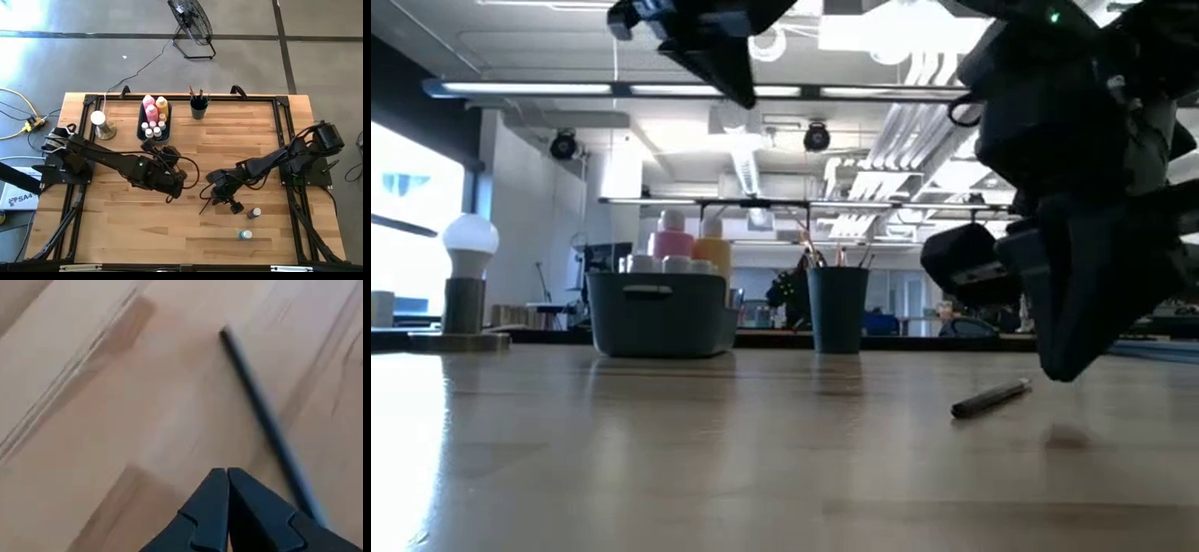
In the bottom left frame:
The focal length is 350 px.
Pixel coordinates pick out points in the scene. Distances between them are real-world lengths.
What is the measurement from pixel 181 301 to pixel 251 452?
76 millimetres

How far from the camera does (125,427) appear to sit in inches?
5.46

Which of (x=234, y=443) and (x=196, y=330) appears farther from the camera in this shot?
(x=196, y=330)

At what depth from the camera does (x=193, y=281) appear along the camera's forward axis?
0.160 m

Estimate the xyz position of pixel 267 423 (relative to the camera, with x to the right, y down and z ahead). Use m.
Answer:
(0.033, 0.003, 0.130)

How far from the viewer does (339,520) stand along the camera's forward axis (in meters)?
0.113

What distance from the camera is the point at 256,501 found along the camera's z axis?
0.260ft

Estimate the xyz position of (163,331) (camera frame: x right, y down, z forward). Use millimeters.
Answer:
(-7, -37, 153)

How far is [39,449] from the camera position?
14.1 cm

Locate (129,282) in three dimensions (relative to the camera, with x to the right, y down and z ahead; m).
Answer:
(-0.024, -0.063, 0.166)

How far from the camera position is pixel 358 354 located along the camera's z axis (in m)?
0.134

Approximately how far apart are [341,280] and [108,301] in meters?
0.105

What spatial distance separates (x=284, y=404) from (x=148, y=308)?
2.95 inches

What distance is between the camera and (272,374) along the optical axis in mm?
137

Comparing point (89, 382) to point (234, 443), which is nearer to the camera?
point (234, 443)

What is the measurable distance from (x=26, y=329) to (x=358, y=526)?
6.34 inches

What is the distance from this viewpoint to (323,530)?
2.56 inches

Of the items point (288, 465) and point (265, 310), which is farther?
point (265, 310)

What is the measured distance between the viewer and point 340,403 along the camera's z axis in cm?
12.8

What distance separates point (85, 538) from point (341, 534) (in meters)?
0.088

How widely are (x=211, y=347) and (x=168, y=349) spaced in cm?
1.9
